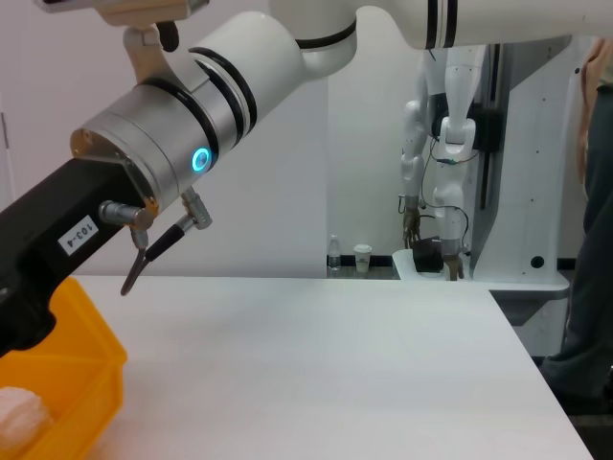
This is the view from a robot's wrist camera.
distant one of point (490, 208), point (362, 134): point (362, 134)
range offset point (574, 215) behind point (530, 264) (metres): 0.53
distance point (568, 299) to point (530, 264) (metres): 0.17
